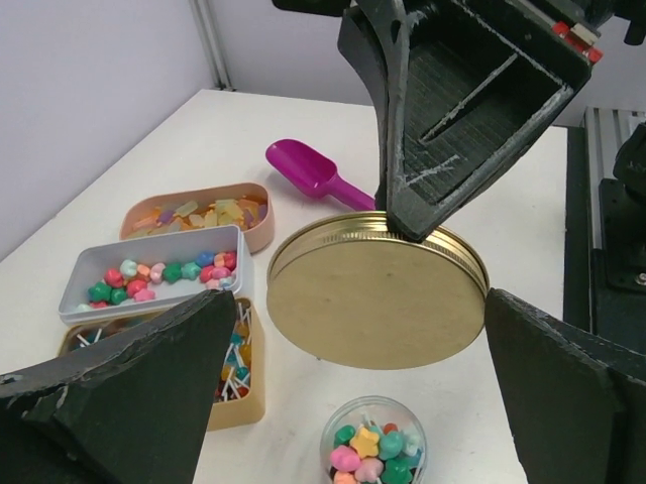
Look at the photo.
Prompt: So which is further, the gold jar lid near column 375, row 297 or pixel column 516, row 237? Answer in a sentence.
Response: Ranking the gold jar lid near column 375, row 297 and pixel column 516, row 237 by depth, the farther comes out as pixel column 516, row 237.

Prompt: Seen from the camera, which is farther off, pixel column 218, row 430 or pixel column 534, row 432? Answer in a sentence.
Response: Between pixel column 218, row 430 and pixel column 534, row 432, the object deeper in the scene is pixel column 218, row 430.

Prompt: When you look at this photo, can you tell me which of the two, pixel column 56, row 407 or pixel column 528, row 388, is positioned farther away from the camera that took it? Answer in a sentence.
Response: Of pixel column 56, row 407 and pixel column 528, row 388, the one with the larger depth is pixel column 528, row 388.

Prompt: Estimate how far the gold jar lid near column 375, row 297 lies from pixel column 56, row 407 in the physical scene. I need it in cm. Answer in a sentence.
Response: The Euclidean distance from pixel column 56, row 407 to the gold jar lid near column 375, row 297 measures 10 centimeters.

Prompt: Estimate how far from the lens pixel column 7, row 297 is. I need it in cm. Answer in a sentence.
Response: Pixel column 7, row 297 lies at roughly 56 centimeters from the camera.

